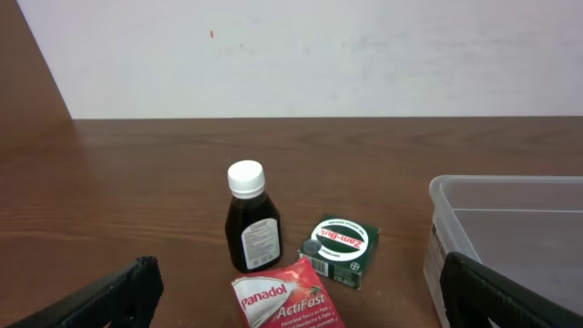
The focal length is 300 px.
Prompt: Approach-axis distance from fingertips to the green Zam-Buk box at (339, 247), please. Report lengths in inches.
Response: Around 5.8 in to go.

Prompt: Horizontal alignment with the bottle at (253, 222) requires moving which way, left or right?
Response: I'm going with left.

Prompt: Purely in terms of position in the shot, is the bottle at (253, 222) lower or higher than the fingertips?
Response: The bottle at (253, 222) is higher in the shot.

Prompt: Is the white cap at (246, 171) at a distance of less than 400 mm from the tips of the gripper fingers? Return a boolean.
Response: True

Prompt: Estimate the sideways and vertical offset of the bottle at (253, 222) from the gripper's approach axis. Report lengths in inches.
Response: The in-plane displacement from the gripper axis to the bottle at (253, 222) amounts to 1.4 in to the left and 3.4 in down.

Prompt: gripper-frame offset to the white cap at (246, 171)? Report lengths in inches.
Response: Using the gripper's own axes, the move from the fingertips to the white cap at (246, 171) is 1.6 in to the left, 1.7 in down and 5.9 in forward.

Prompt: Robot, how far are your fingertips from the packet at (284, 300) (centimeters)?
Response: About 14.9 cm from the packet at (284, 300).

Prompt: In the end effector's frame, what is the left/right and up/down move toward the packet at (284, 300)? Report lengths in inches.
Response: In the tool frame, pointing the fingers straight at the packet at (284, 300) calls for a shift of 0.3 in to the left and 4.8 in down.

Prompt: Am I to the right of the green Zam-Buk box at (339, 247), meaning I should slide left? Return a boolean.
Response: False

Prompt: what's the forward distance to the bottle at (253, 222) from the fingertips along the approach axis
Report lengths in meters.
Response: Approx. 0.138 m.

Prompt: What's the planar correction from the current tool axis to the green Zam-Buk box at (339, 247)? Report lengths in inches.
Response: Move the gripper 1.7 in to the right and 4.8 in down.

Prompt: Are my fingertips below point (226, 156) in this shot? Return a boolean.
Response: True.

